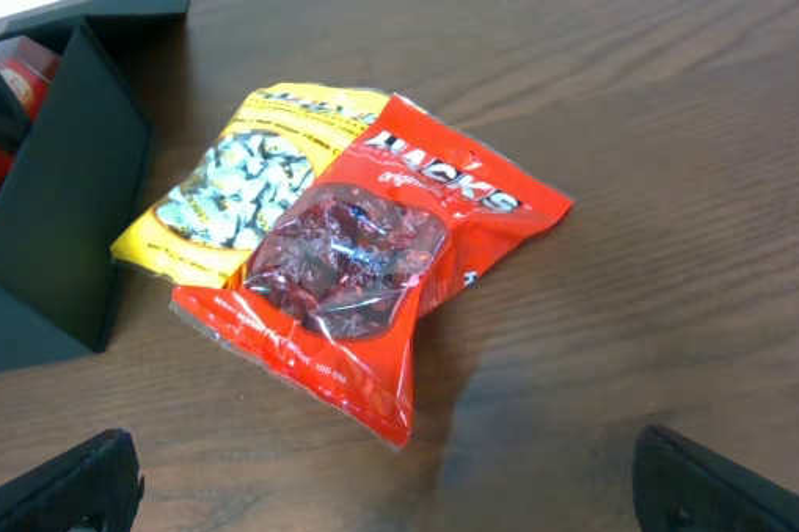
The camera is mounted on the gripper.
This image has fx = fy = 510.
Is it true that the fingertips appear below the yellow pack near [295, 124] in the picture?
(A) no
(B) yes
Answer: (B)
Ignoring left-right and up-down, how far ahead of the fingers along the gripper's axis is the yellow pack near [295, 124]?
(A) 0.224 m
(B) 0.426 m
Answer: (A)
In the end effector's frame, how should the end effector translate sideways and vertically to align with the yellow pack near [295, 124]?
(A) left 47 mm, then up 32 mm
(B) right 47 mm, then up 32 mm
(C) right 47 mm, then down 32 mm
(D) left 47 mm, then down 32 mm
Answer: (A)
